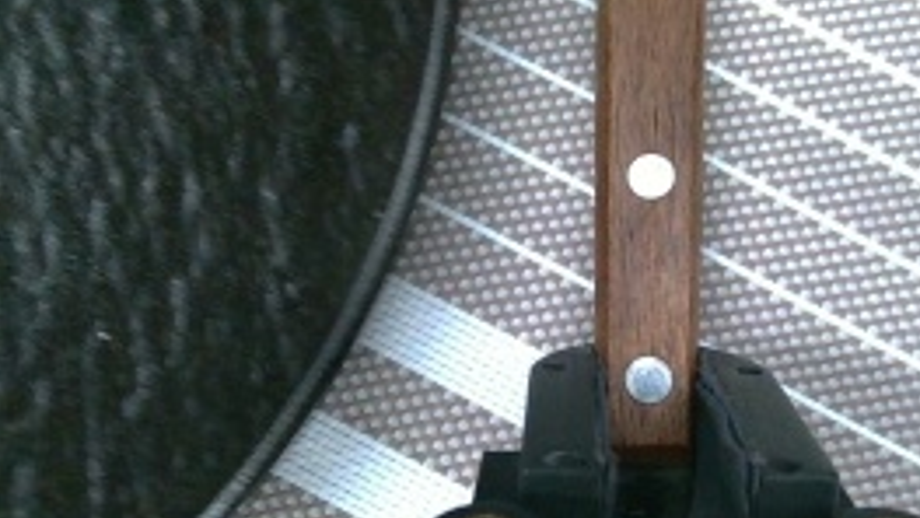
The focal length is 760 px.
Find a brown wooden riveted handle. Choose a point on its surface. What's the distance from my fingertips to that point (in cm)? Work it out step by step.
Where the fingertips would meet: at (628, 411), depth ≈ 11.2 cm
Brown wooden riveted handle: at (652, 145), depth ≈ 8.8 cm
Forward = object depth − fingertip depth = 8.8 − 11.2 = -2.4 cm
Right of the fingertips ≈ 0.1 cm
Down from the fingertips ≈ -3.3 cm
Straight-line distance = √(forward² + right² + down²) = √((-2.4)² + 0.1² + (-3.3)²) = 4.1 cm
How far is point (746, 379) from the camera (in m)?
0.089
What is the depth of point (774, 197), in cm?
11.4
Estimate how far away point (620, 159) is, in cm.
8.8
